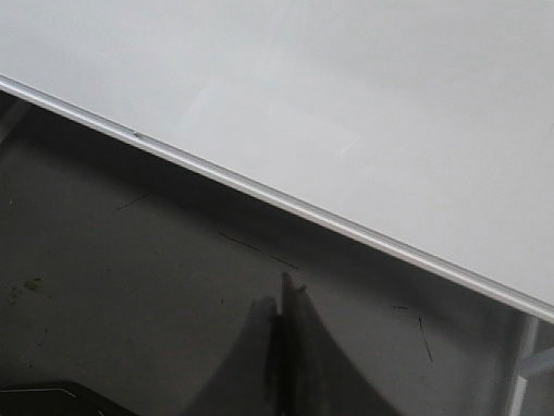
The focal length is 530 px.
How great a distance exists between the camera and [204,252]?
48.38 inches

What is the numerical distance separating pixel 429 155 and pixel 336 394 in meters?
0.40

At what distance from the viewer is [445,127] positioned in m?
0.43

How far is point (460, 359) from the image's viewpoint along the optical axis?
1141 millimetres

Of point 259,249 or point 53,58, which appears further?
point 259,249

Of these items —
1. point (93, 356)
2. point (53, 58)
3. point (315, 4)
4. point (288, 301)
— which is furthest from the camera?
point (93, 356)

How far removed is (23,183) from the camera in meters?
1.29

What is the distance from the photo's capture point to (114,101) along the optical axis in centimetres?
53.6

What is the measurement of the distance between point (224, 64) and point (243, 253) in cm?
79.0

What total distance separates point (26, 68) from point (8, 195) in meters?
0.82

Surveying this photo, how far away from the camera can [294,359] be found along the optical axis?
8.7cm

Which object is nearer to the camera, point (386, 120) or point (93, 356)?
point (386, 120)

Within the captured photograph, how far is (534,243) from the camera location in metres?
0.45

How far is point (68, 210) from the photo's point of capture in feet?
4.16

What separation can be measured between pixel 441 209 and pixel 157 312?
839 millimetres

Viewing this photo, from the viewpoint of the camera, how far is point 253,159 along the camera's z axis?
51.3 centimetres

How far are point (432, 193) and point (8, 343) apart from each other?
1.01m

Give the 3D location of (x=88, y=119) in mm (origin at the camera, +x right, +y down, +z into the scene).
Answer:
(-195, -92, 553)

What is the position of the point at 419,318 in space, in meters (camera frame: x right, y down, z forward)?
(0.308, 0.238, 1.173)

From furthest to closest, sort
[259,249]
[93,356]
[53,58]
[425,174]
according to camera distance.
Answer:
[259,249], [93,356], [53,58], [425,174]

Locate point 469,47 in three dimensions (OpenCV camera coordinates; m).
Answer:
(0.142, -0.119, 0.395)

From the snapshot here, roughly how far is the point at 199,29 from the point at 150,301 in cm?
82.9

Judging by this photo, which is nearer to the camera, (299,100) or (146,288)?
(299,100)
